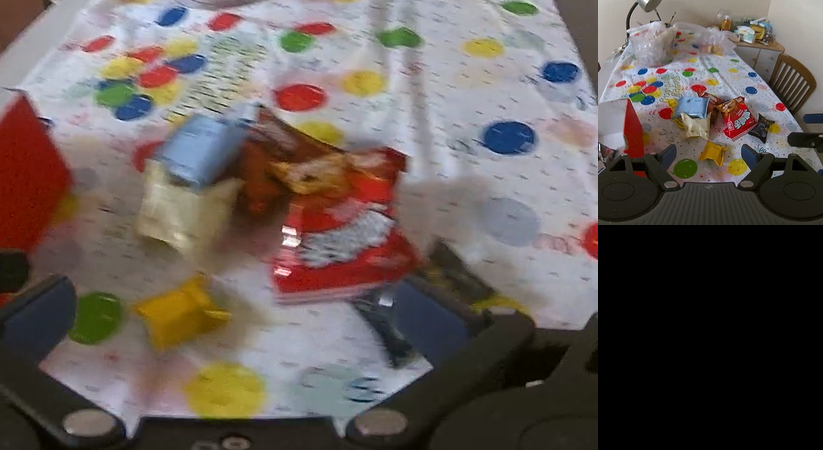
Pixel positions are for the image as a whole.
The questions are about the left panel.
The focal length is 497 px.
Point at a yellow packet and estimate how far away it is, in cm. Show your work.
Position in the image: (181, 308)
Opposite edges: (146, 330), (216, 297)
Apparent span = sqrt((216 - 146)^2 + (330 - 297)^2) = 77 px
Physical span ≈ 5.1 cm
Depth = focal length * physical span / apparent span = 497 * 5.1 / 77 = 32.9 cm
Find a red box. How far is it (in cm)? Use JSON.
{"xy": [16, 165], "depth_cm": 37.6}
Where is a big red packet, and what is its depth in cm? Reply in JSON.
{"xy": [338, 237], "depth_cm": 31.6}
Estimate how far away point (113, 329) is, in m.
0.327
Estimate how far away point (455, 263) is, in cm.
27.7
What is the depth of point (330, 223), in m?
0.320
